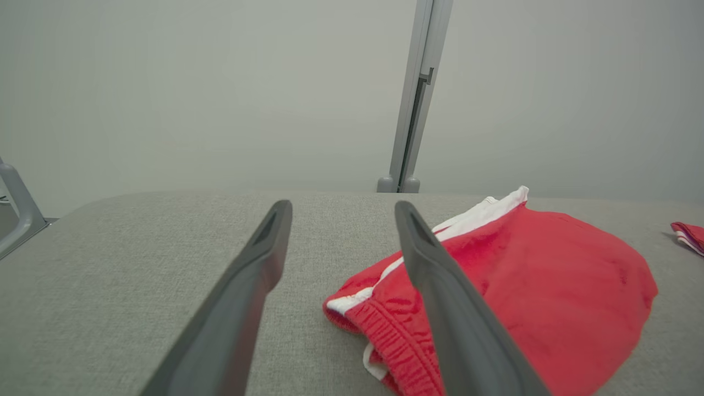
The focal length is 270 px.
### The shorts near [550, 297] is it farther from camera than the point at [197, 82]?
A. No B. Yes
A. No

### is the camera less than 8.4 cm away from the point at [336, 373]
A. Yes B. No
B. No

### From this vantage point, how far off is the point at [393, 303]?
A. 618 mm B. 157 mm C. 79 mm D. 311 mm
B. 157 mm

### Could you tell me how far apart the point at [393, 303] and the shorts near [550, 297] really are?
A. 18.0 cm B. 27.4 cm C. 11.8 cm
C. 11.8 cm

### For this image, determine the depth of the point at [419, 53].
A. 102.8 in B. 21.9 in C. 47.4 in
B. 21.9 in

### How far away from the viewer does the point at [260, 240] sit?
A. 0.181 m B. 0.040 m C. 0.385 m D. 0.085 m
D. 0.085 m

